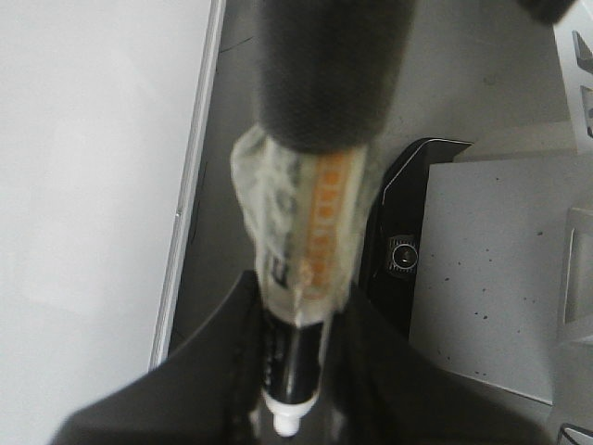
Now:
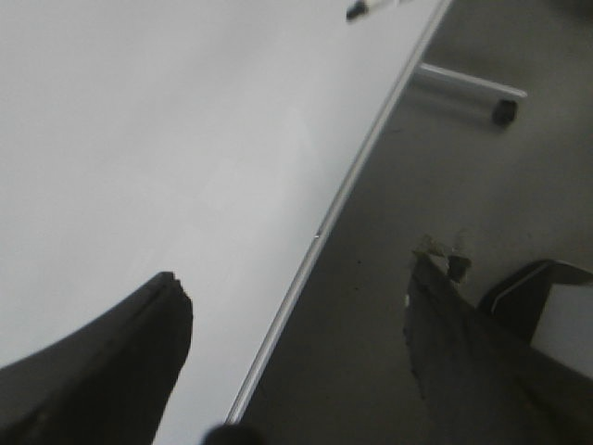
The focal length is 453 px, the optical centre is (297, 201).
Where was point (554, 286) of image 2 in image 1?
[432, 166]
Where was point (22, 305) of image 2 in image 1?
out of view
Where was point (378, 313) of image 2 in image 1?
hidden
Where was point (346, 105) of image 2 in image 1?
[164, 48]
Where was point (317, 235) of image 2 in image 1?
[178, 213]
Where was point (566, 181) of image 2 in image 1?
[424, 55]
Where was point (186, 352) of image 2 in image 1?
on the gripper
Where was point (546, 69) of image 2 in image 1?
out of view
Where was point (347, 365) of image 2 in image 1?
hidden
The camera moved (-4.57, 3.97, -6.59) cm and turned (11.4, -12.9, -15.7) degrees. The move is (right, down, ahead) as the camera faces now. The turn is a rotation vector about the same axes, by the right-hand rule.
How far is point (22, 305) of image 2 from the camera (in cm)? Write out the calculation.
Match in image 1: out of view, so can't triangulate
Depth by eye ≈ 32.0 cm
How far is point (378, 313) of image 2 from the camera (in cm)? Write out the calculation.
Match in image 1: hidden, so can't triangulate
Depth by eye ≈ 108.1 cm
